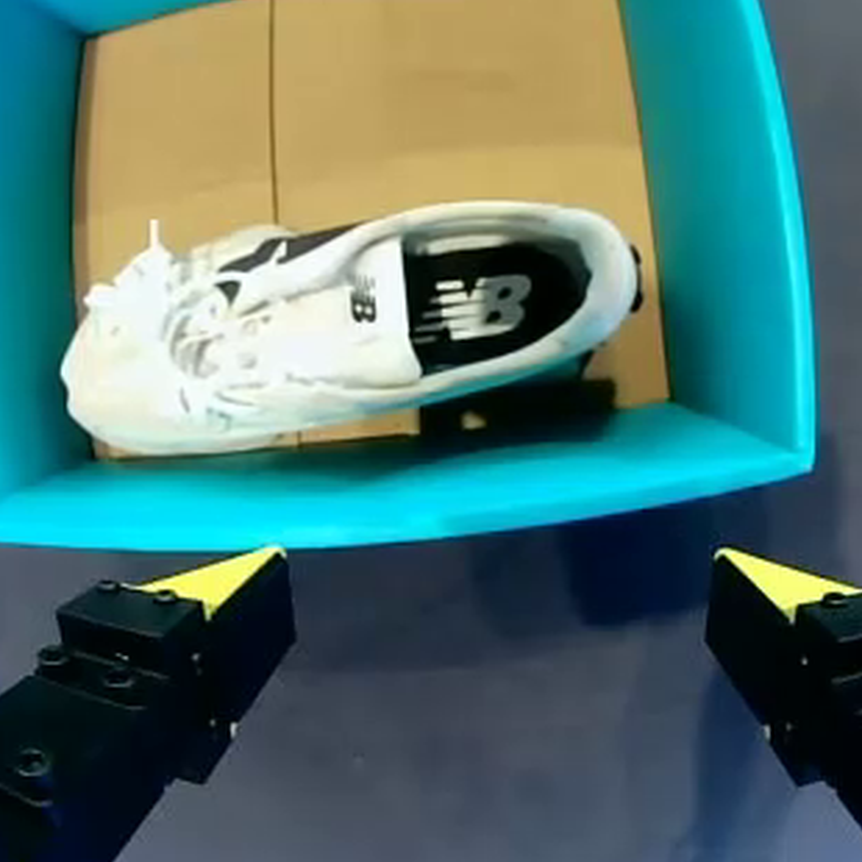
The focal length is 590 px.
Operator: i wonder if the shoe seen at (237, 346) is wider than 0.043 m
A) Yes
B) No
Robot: A)
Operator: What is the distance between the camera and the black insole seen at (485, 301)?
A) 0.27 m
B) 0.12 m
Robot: A)
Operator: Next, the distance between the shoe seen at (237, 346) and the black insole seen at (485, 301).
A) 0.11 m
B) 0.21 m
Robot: A)
